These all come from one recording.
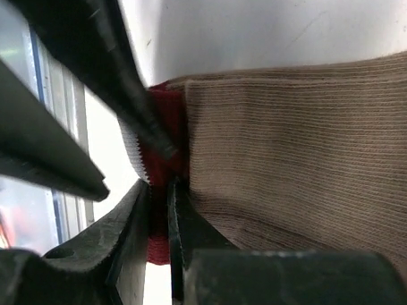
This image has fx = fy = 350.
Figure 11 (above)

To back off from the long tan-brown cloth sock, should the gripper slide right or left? Left
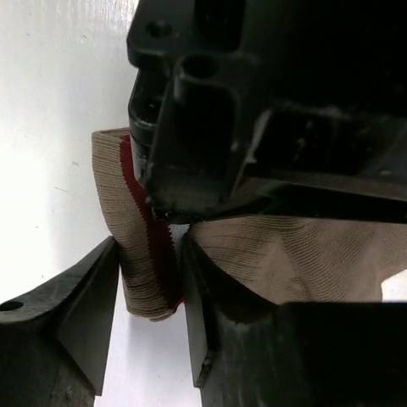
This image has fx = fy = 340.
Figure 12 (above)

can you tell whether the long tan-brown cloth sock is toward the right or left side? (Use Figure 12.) Right
